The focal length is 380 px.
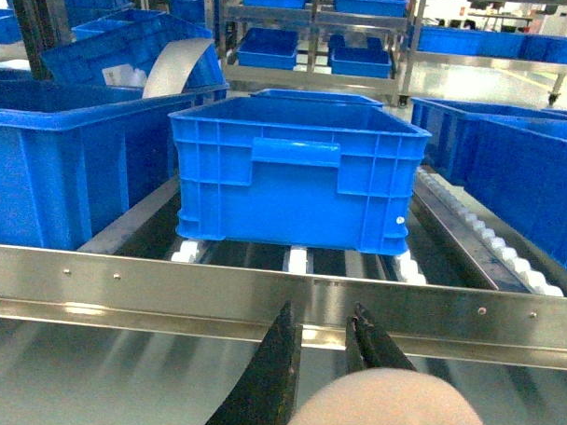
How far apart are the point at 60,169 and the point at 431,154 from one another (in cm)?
91.0

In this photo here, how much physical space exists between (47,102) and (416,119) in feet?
3.24

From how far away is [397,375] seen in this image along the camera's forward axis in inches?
2.67

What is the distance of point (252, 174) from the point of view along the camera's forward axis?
1.507ft

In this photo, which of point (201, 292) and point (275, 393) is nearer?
point (275, 393)

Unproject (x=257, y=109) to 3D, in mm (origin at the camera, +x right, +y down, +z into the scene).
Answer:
(-57, -231, 850)

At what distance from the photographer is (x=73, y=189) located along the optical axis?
1.385 feet

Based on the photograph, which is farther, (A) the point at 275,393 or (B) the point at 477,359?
(B) the point at 477,359

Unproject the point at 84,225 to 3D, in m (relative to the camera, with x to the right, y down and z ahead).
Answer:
(-0.236, 0.015, 0.448)

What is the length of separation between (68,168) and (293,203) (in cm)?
25.5

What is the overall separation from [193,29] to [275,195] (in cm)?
65.8

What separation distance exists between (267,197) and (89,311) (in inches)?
9.82

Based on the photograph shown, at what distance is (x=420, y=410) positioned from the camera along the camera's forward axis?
0.06 metres

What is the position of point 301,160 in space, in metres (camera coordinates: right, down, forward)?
(0.021, -0.059, 0.432)

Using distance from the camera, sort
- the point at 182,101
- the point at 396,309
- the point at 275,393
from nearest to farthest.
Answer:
1. the point at 275,393
2. the point at 396,309
3. the point at 182,101

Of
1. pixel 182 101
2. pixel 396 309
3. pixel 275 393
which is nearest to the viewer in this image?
pixel 275 393

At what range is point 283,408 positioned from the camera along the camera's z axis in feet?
0.23

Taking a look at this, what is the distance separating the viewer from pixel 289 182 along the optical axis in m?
0.46

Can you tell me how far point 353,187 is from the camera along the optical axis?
45.8 centimetres

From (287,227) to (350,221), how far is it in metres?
0.08

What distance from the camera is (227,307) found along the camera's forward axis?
16.67 inches

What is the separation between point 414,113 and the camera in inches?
46.54

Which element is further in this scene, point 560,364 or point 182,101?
point 182,101
